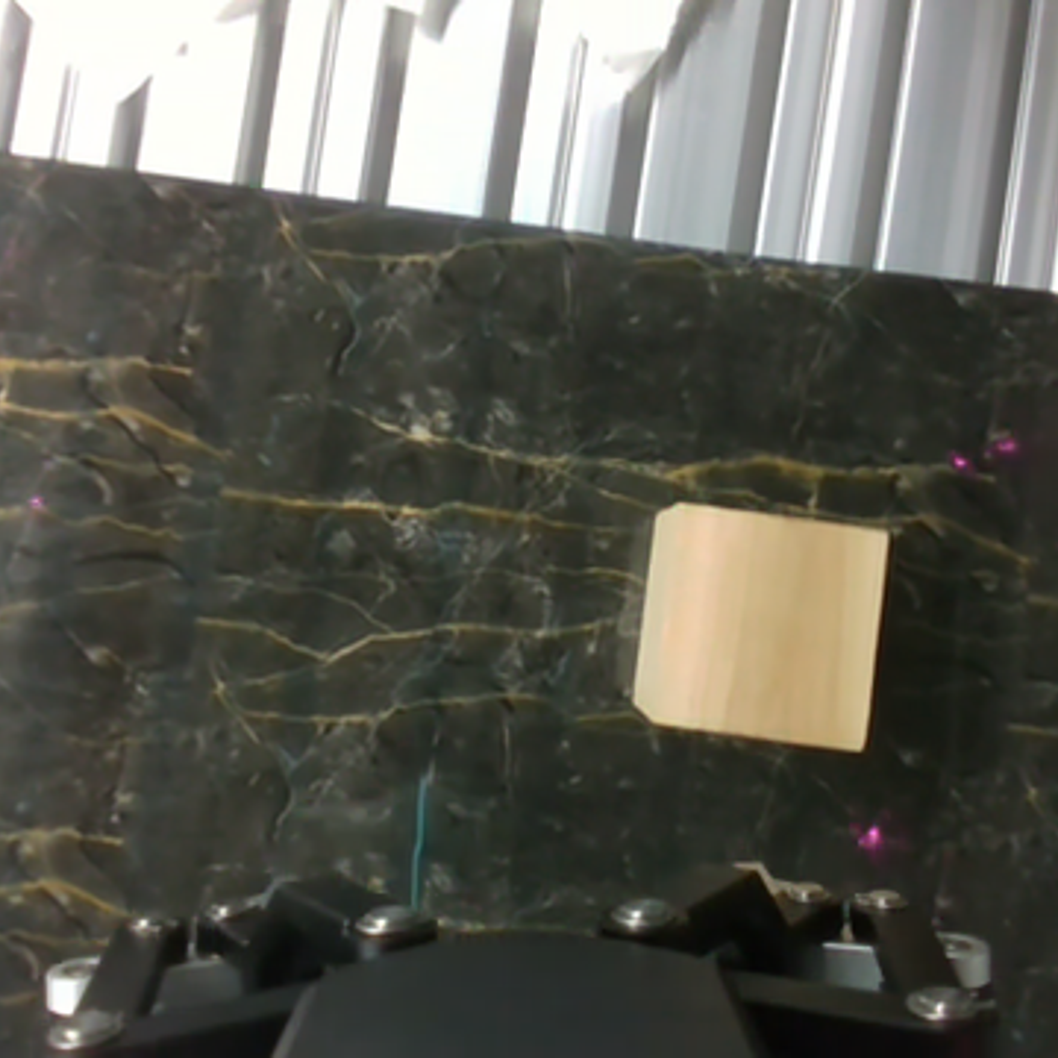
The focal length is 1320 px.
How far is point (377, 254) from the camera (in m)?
0.424
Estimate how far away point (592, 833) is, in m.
0.417
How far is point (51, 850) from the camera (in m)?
0.411
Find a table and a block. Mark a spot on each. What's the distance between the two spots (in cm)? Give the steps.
Table: pixel (119, 504), depth ~ 41.7 cm
Block: pixel (762, 624), depth ~ 36.4 cm
Offset in the image plane ~ 19.6 cm
Depth offset = 41.7 - 36.4 = 5.3 cm
Distance = sqrt(offset in the image plane**2 + depth offset**2) = sqrt(19.6**2 + 5.3**2) = 20.3 cm
